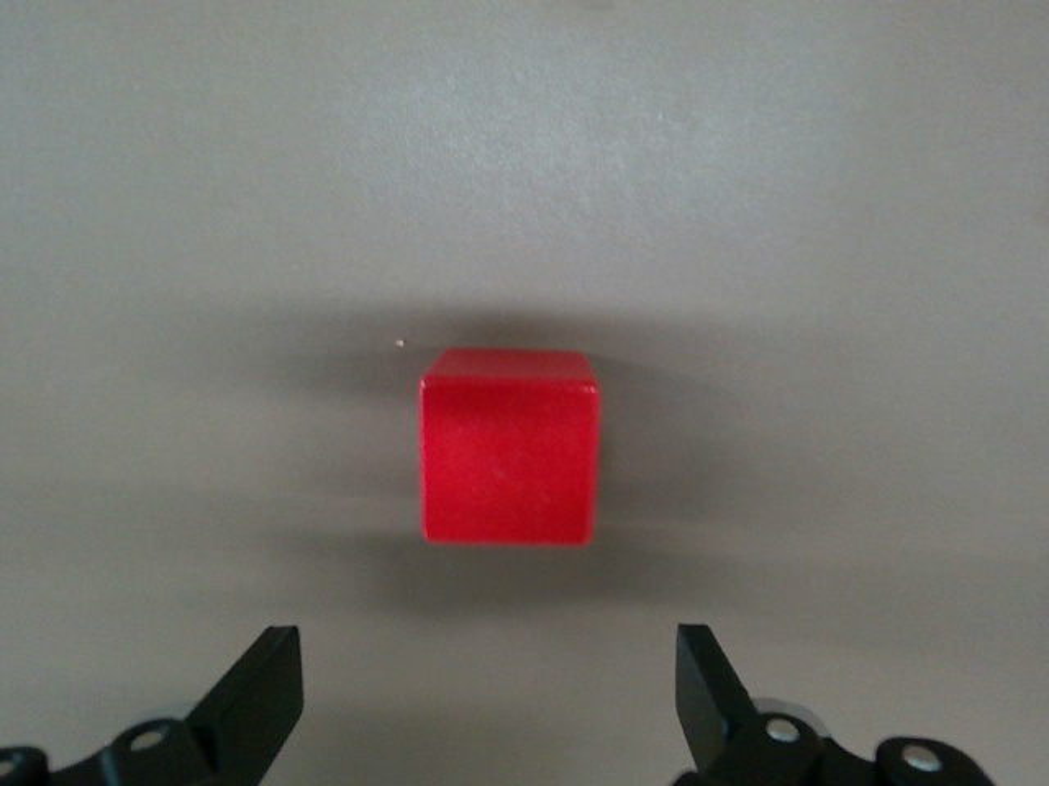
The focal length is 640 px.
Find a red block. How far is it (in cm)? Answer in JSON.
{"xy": [508, 416], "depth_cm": 17.4}
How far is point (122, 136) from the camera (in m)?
0.201
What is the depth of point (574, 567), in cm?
23.8
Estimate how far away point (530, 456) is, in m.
0.177
